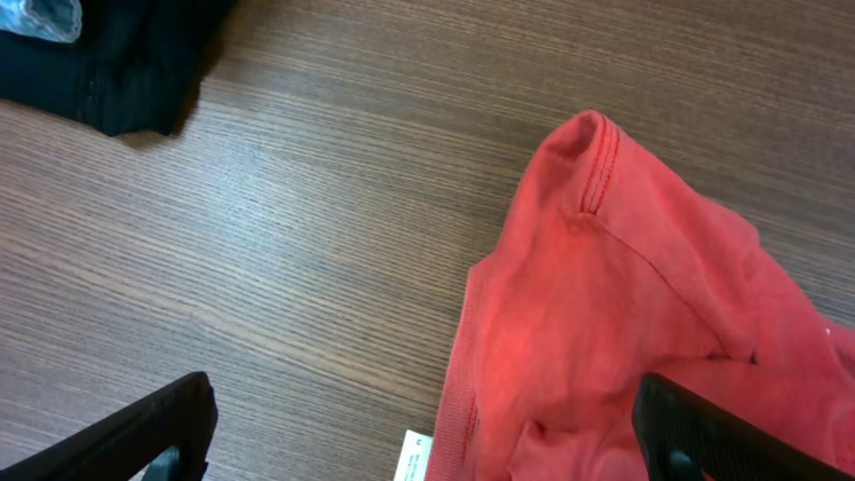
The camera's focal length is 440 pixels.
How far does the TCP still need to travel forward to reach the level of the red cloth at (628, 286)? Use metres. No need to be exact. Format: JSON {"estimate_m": 0.10}
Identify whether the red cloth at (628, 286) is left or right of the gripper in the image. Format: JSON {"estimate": "right"}
